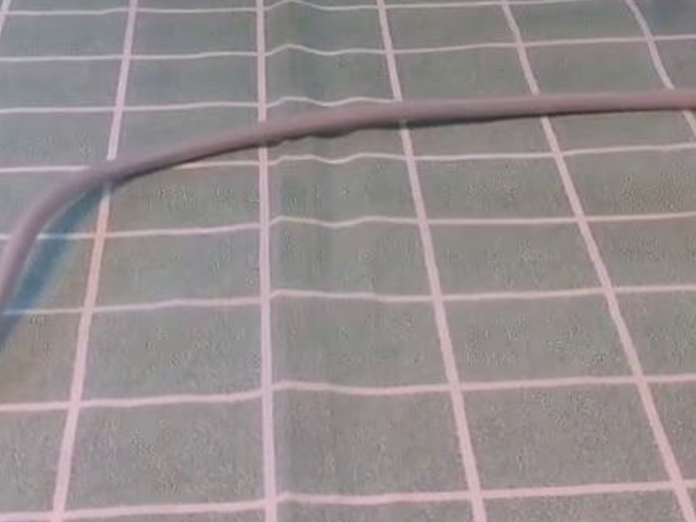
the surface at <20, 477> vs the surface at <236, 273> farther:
surface at <236, 273>
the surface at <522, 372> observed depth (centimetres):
37.6
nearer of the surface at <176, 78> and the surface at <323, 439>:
surface at <323, 439>
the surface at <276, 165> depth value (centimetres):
46.8
